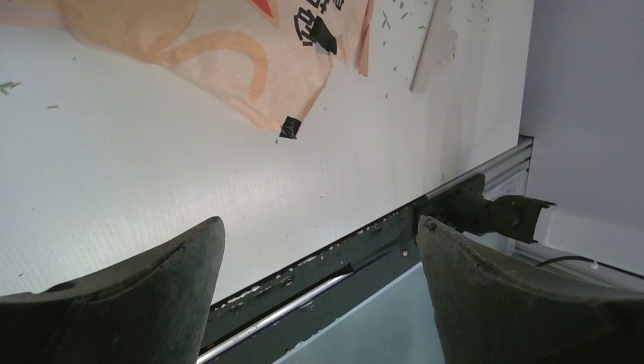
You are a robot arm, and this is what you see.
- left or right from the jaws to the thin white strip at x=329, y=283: right
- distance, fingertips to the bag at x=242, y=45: 0.163 m
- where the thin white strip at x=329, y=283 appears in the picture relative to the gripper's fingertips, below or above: below
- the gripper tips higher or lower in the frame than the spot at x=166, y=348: higher
